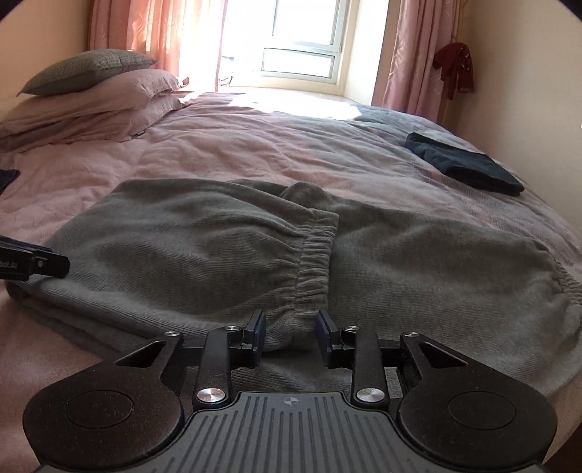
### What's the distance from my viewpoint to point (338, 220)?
Approx. 25.0 cm.

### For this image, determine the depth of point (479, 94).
Approx. 145.9 cm.

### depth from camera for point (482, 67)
Approx. 132.3 cm.

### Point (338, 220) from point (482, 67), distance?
Approx. 228.5 cm.

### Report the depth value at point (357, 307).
Approx. 19.4 cm.

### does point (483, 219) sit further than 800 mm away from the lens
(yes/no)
No.

